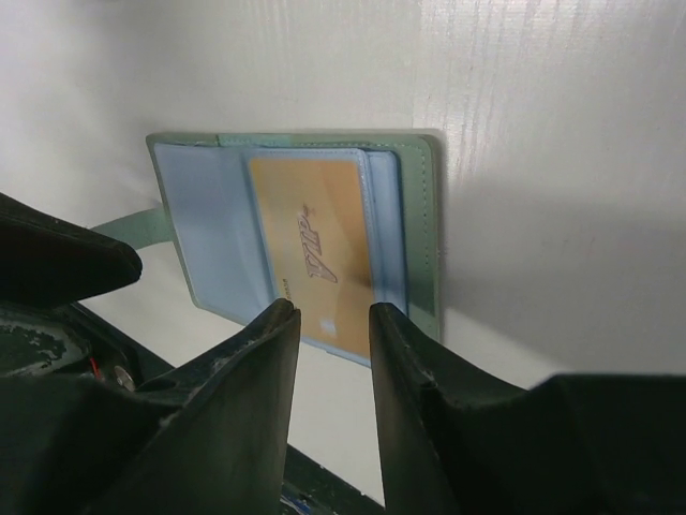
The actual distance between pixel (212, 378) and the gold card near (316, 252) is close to 10.1 centimeters.
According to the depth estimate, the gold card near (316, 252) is 17.1 centimeters from the camera.
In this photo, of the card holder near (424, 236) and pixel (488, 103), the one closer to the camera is pixel (488, 103).
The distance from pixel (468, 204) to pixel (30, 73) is 28.1 centimeters.
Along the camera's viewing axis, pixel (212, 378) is 7.4 centimeters out.
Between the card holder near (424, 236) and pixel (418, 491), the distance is 8.8 centimeters.
